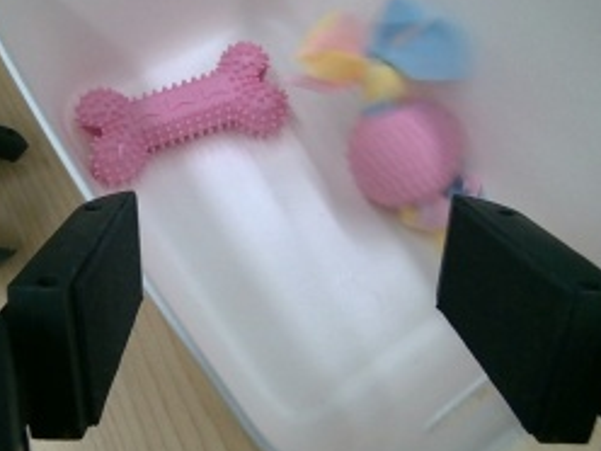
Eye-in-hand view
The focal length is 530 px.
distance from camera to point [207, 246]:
11 inches.
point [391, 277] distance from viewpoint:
11 inches.
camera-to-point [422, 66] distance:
11 inches.
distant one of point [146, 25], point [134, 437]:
Point [146, 25].
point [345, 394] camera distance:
10 inches.
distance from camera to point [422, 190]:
11 inches.
